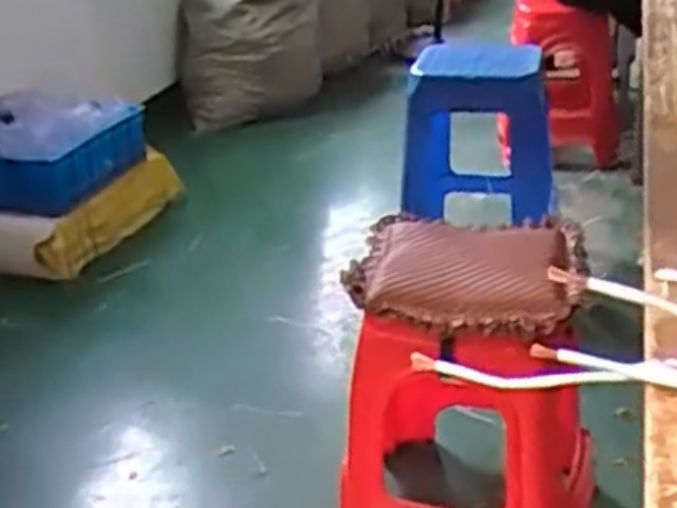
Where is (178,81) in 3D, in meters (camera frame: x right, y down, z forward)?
(-0.469, -0.506, 2.873)

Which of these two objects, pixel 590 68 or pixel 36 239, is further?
pixel 590 68

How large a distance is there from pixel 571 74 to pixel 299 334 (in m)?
1.112

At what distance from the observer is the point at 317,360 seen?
6.262ft

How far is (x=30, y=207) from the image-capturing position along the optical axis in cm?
247.2

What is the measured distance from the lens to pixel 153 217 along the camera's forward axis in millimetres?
2619

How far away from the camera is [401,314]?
1255 millimetres

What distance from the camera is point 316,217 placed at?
252.1cm

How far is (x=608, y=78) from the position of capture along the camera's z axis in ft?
8.678

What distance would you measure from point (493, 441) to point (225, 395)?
522 mm

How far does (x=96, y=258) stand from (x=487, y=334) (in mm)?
1613

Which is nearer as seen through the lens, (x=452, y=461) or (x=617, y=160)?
(x=452, y=461)

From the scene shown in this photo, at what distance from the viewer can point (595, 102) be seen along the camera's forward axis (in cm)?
251.4

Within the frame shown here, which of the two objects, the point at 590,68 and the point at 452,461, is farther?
the point at 590,68

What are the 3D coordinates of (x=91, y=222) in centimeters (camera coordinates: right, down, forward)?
(-63.7, -8.1, 253.5)

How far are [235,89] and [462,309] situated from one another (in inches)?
70.63

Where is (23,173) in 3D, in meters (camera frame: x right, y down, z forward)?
(-0.757, -0.194, 2.370)

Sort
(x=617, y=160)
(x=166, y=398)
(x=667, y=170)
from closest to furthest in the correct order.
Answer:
(x=667, y=170), (x=166, y=398), (x=617, y=160)

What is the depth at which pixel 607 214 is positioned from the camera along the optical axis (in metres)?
2.502

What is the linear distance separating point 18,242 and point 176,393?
26.92 inches

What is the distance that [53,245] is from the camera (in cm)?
230.5

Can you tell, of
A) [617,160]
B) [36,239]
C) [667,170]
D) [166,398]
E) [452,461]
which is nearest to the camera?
[667,170]

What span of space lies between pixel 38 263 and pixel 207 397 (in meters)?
0.694
